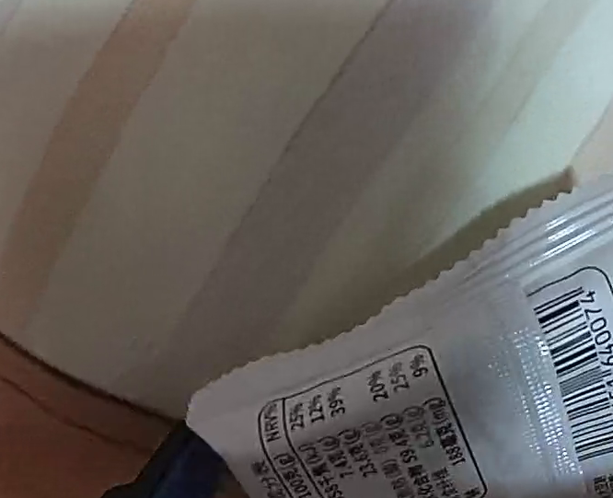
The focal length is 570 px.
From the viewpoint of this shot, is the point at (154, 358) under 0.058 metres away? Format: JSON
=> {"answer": false}
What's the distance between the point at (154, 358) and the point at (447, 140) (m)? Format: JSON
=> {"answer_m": 0.066}
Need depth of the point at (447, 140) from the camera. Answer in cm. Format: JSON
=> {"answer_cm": 9.2}
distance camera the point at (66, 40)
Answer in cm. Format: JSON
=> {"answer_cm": 9.5}
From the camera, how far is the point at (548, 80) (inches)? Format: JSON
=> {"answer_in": 3.5}
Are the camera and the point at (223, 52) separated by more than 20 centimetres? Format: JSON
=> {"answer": false}
